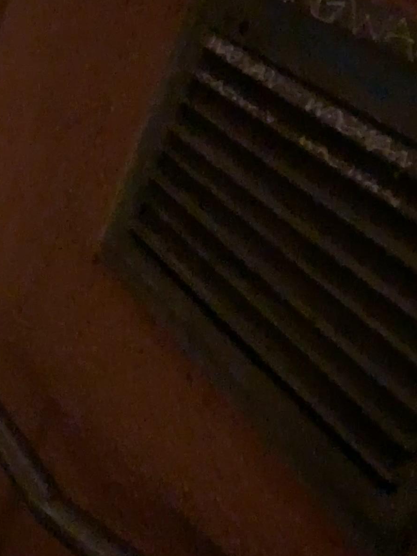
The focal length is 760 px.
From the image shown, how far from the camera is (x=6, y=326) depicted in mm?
1116

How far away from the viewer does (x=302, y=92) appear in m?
0.68

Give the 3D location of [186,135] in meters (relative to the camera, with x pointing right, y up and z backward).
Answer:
(-0.02, 0.15, -0.79)

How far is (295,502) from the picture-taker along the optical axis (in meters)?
0.69

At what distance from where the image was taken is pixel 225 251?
2.43 feet

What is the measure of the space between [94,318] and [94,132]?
237 mm

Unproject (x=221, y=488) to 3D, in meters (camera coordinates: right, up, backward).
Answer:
(0.01, -0.21, -0.76)

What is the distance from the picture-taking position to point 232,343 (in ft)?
2.41

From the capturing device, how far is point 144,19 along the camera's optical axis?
88cm

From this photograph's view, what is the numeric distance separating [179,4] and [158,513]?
560 millimetres

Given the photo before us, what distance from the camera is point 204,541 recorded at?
2.52 feet

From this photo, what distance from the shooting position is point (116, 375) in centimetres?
89

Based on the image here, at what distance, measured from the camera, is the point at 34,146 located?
106 centimetres

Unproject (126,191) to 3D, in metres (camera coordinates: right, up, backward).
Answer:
(-0.10, 0.10, -0.88)

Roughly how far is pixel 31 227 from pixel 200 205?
0.37 metres
